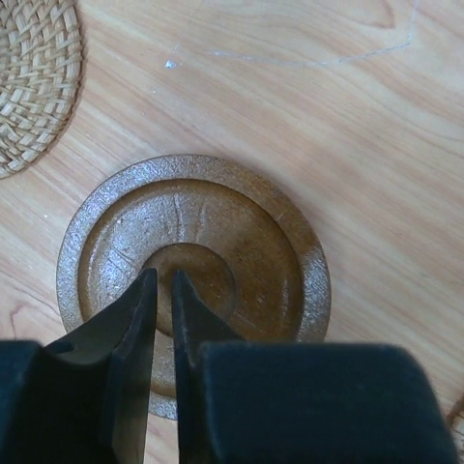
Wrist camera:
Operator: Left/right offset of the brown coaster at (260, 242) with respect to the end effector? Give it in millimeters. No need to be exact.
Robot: Right: 37 millimetres.
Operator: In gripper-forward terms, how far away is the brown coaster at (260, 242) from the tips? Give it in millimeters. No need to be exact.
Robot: ~7 millimetres.
